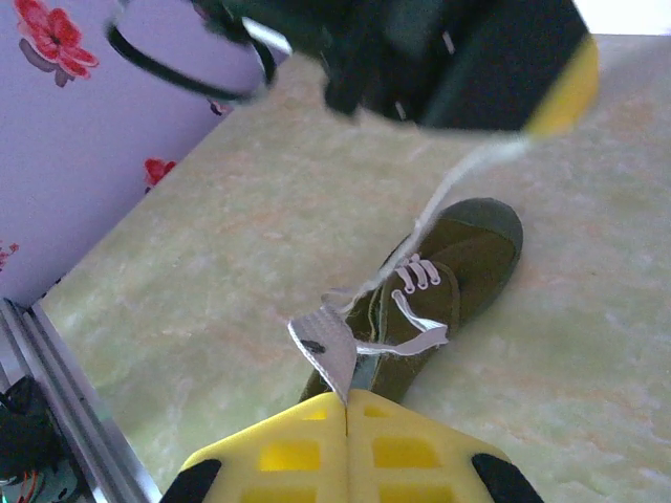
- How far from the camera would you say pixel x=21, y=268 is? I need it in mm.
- It's roughly 657 mm from the lens.
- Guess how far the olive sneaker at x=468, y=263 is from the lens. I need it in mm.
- Depth: 341 mm.
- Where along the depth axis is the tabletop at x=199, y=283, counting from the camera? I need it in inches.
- The depth is 20.1 in.
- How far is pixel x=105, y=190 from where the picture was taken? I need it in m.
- Its depth is about 0.707 m.
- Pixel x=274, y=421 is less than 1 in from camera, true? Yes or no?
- no
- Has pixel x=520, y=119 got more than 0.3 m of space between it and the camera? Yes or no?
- no
